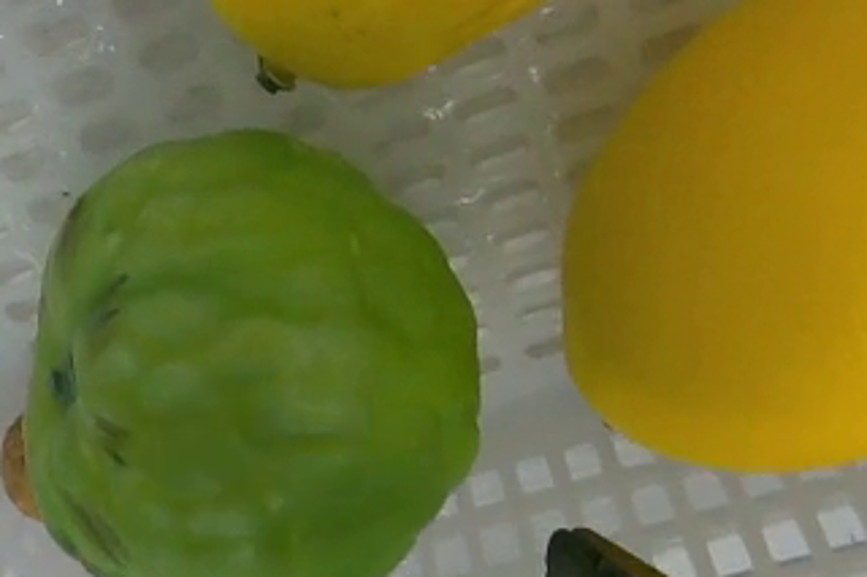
Operator: To reach the lemon, which way would the green fruit at pixel (x=250, y=375) need to slide across the image, right or left?
Robot: right
Operator: which way does the lemon move in the image to get to the green fruit at pixel (x=250, y=375), up or down?
Robot: down
Operator: If we drive the gripper forward 1 cm, do the fingertips stop short of the point where they'd be even with the lemon?
Robot: Yes
